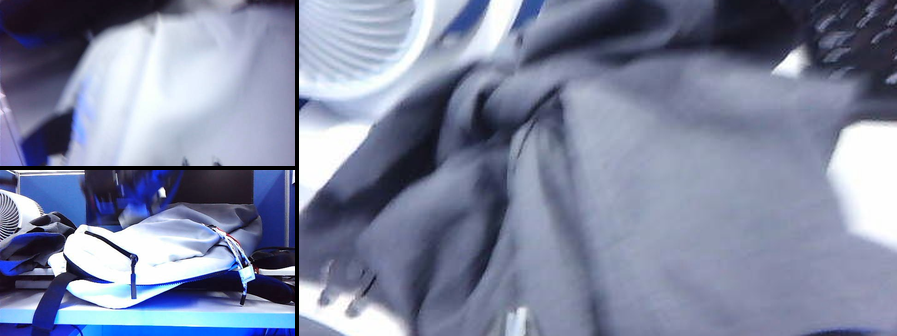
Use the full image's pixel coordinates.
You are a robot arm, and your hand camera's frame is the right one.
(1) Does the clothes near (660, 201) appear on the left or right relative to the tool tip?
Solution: Right
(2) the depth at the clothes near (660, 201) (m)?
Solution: 0.209 m
